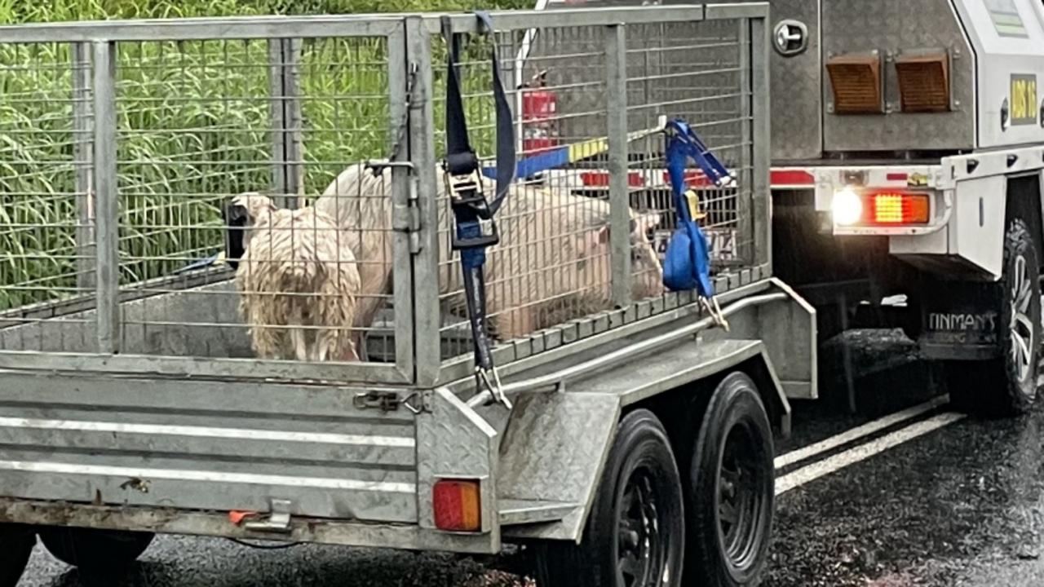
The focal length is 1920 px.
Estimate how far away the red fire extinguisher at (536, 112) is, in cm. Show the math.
Endpoints: (537, 72), (540, 152)
True size ≈ 27.4 cm
Apparent size = √((540 − 537)² + (152 − 72)²) = 80 px
Distance = focal length × true size ÷ apparent size = 1920 × 27.4 ÷ 80 = 657.6 cm
